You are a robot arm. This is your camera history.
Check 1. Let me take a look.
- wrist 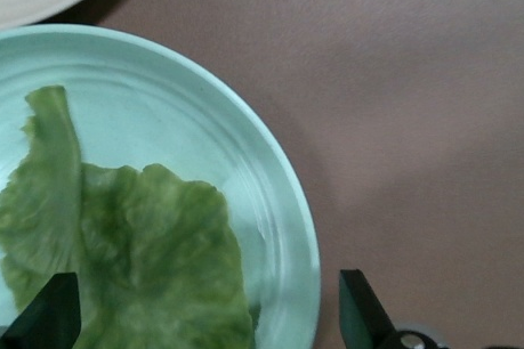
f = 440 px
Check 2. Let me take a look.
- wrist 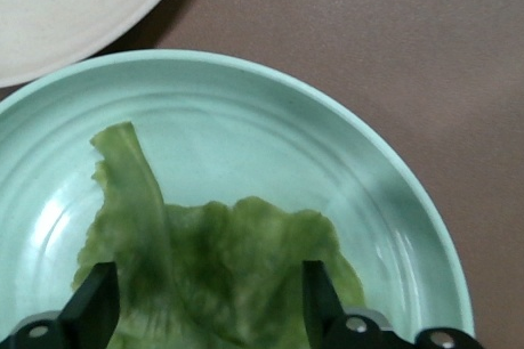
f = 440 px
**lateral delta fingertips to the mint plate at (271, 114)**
2.2 centimetres to the right.

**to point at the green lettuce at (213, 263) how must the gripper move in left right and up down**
0.2 centimetres to the right, 0.5 centimetres up.

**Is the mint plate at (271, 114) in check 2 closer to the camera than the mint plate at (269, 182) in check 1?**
Yep.

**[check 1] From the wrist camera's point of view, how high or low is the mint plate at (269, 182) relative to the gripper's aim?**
2.9 centimetres up.

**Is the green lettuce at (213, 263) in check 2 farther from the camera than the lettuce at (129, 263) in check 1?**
Nope.

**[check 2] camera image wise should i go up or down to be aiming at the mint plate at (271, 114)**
Up.

